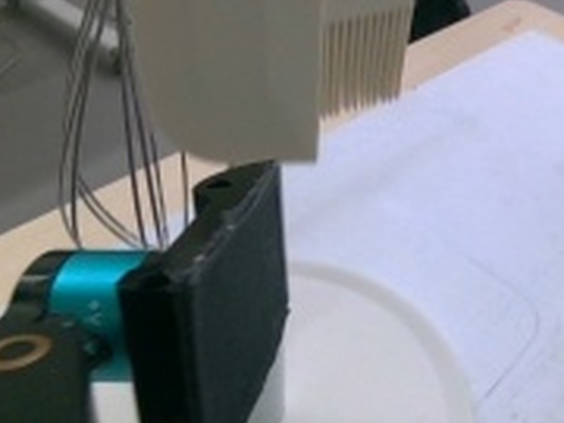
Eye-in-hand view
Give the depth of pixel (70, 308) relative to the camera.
approx. 84 mm
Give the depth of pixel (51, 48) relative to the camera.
approx. 1891 mm
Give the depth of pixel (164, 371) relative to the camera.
approx. 76 mm
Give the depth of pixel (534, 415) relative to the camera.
approx. 351 mm
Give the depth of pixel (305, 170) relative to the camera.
approx. 507 mm
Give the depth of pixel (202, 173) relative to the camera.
approx. 509 mm
